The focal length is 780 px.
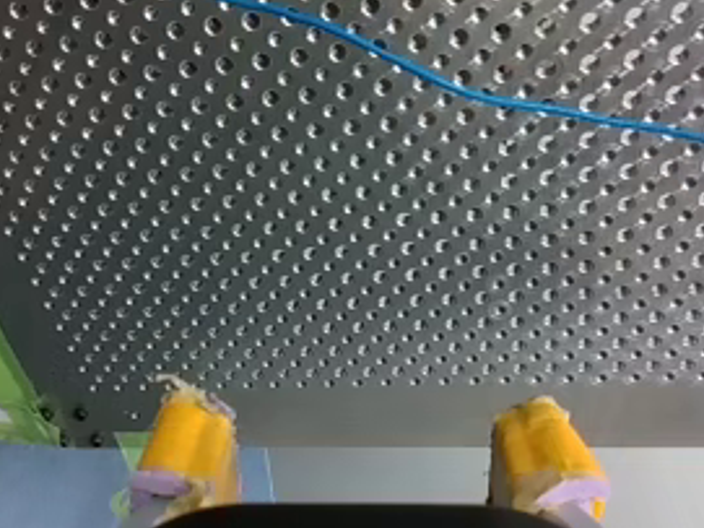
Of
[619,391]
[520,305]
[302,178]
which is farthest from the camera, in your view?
[619,391]

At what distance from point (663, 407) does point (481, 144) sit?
8.88 inches

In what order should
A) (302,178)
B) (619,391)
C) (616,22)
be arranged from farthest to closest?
(619,391), (302,178), (616,22)

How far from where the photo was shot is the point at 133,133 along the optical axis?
0.441m

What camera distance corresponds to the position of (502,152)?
41.5 cm

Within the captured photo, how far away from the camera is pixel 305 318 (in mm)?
505

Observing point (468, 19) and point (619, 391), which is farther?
point (619, 391)

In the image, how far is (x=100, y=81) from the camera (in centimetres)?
42.5

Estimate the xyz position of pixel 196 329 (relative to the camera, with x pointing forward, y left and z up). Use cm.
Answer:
(52.6, 10.5, -4.4)

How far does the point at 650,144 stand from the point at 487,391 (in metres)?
0.199

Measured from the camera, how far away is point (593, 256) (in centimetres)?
44.3

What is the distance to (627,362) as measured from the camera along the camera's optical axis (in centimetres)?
48.7

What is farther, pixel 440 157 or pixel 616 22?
pixel 440 157

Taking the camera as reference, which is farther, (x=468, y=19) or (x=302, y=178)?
(x=302, y=178)

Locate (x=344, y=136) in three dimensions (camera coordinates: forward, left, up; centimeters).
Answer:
(42.3, 0.4, 6.8)

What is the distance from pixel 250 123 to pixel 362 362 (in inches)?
7.16

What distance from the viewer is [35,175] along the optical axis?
469 millimetres

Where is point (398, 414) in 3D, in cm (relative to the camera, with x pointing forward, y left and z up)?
(54.8, -3.3, -10.7)

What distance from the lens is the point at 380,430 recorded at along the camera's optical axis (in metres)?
0.561

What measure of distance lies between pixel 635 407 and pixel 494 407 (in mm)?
90

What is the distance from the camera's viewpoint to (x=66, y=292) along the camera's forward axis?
52.3 centimetres

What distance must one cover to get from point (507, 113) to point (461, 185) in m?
0.047

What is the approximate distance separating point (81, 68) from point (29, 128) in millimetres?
55
